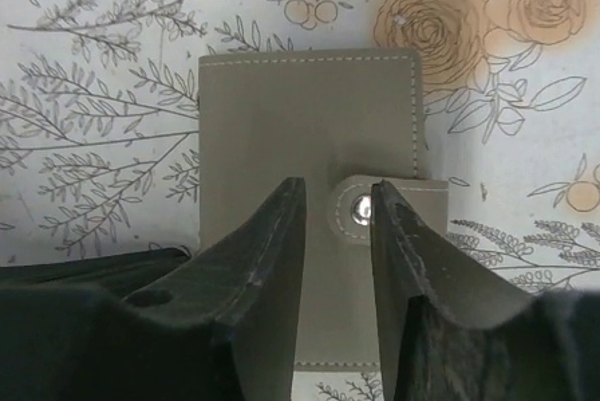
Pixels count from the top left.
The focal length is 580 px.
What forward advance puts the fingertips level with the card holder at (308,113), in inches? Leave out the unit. 1.7
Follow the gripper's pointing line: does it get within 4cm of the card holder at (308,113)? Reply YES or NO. YES
